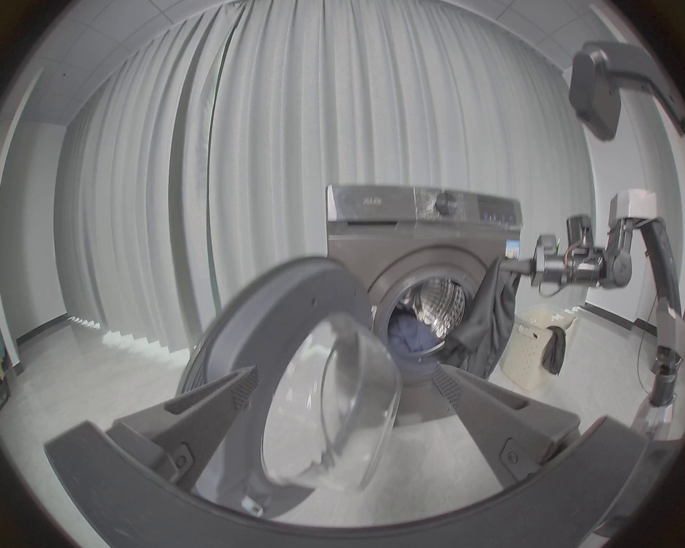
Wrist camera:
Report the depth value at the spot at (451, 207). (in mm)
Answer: roughly 409 millimeters
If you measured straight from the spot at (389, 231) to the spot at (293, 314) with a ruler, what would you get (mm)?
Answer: roughly 332 millimeters
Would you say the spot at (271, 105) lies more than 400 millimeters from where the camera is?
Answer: yes
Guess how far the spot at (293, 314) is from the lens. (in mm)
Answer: roughly 189 millimeters
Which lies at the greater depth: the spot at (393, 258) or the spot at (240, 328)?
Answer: the spot at (393, 258)
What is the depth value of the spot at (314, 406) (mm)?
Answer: roughly 188 millimeters
